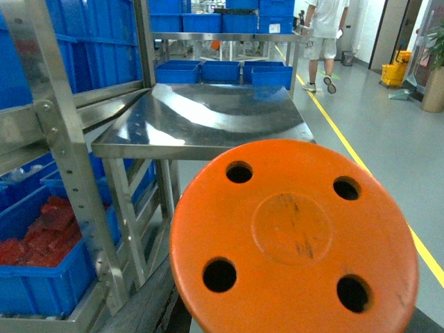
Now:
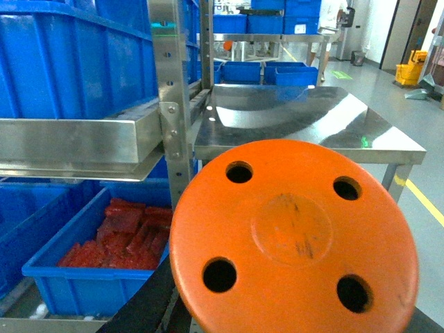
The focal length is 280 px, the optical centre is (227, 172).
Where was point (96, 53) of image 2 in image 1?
out of view
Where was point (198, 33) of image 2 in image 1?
[134, 32]
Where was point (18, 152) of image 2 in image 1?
out of view
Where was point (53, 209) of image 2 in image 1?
out of view
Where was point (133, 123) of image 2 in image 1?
out of view
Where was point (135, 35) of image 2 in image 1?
hidden
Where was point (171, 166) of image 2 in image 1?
[59, 163]
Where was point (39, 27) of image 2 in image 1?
out of view
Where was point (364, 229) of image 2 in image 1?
on the gripper
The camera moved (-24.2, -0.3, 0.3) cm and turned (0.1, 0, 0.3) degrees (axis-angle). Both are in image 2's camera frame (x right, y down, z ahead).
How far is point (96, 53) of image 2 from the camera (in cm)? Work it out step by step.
Match in image 1: out of view, so can't triangulate
Estimated depth ≈ 47.0 cm
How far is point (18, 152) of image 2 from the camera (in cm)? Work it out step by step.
Match in image 1: out of view, so can't triangulate
Estimated depth ≈ 44.1 cm
